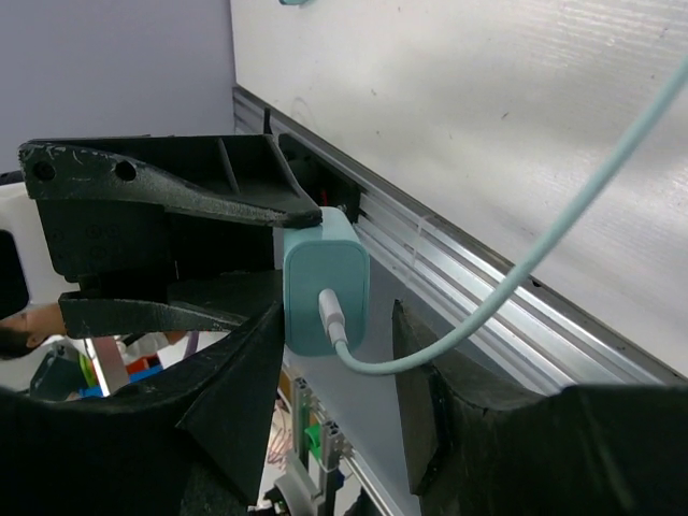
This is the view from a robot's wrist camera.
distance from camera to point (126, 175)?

It's 167mm away.

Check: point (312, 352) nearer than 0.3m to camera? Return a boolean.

True

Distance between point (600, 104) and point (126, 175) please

Straight line: 270mm.

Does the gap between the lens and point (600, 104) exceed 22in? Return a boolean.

False

